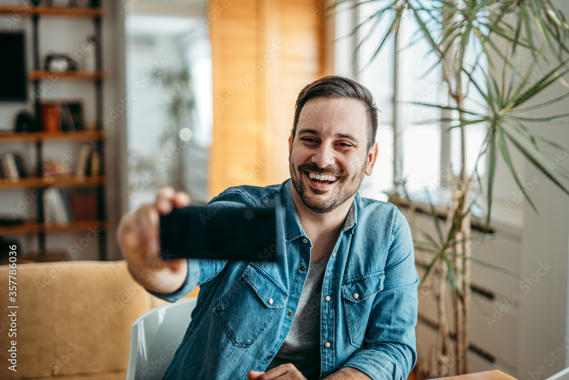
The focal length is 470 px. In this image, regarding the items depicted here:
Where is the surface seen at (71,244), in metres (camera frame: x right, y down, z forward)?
(-1.93, 0.50, 4.25)

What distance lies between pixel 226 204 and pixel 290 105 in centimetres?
321

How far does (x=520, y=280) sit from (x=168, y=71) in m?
3.25

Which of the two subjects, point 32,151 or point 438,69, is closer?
point 438,69

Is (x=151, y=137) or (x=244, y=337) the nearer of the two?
(x=244, y=337)

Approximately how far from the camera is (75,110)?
13.3 feet

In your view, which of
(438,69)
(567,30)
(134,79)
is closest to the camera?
(567,30)

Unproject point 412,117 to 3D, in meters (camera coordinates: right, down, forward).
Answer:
(0.90, -0.51, 3.28)

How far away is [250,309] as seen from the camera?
1.14 metres

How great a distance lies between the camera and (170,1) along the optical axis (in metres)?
4.02

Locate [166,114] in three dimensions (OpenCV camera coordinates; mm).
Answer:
(-1039, -666, 4113)

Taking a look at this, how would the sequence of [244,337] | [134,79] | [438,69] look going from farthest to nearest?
[134,79], [438,69], [244,337]

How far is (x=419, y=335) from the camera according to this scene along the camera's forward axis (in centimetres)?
282

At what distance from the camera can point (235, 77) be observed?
4.02 metres

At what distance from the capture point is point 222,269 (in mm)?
1067

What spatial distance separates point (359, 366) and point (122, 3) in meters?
3.79

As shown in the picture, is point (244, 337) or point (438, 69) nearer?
point (244, 337)

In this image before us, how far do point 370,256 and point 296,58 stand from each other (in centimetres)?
322

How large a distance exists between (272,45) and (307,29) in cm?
38

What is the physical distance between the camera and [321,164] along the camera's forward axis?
116cm

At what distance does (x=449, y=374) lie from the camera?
2.10 m

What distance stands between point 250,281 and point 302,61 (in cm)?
337

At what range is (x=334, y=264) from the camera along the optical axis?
4.05 feet
